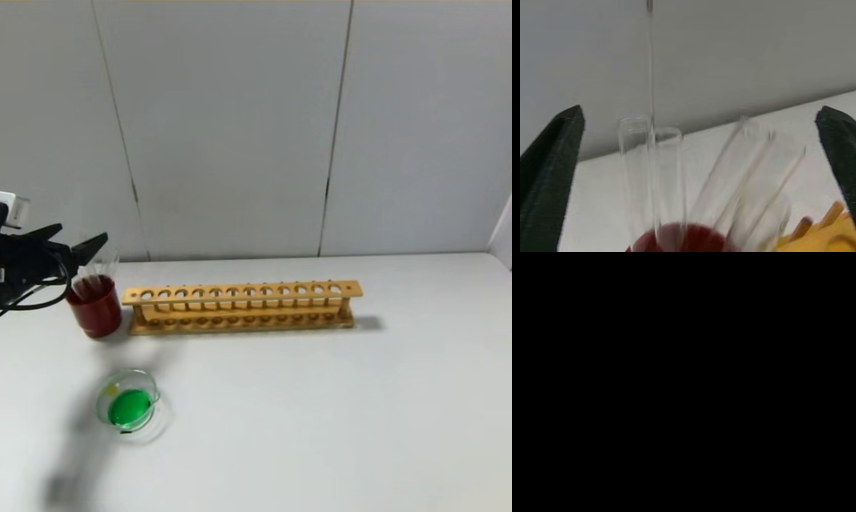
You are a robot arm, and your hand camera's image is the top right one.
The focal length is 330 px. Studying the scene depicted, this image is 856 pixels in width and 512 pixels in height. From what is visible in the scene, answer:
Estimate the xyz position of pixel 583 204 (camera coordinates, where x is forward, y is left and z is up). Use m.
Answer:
(0.318, 0.104, -0.078)

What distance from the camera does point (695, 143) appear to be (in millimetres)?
382

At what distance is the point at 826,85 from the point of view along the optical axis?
0.447 metres

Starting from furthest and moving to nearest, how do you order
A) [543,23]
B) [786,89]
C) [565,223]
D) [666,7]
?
[786,89], [565,223], [666,7], [543,23]

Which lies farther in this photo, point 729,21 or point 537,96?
point 729,21

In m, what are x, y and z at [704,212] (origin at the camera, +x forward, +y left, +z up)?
(0.318, -0.016, -0.084)

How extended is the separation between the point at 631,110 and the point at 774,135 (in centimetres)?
17.5

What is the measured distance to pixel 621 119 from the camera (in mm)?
345

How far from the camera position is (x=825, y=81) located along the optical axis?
1.437 ft

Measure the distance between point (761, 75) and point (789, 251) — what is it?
0.738 feet

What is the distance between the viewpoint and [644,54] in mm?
301

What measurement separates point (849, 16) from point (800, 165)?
0.175m

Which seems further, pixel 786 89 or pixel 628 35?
pixel 786 89

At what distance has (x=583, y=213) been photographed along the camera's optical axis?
310 millimetres

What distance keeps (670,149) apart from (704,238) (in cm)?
17.0

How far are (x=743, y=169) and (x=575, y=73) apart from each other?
0.655 feet

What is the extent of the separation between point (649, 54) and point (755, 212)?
183mm

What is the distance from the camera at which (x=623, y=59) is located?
0.969 ft

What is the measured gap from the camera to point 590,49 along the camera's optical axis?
0.902 ft

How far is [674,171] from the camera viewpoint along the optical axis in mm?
348

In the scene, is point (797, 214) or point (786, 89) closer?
point (797, 214)

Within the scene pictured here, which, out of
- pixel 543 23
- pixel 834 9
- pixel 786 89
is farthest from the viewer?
pixel 786 89

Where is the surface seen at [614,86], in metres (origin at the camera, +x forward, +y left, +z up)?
(0.312, 0.071, 0.038)
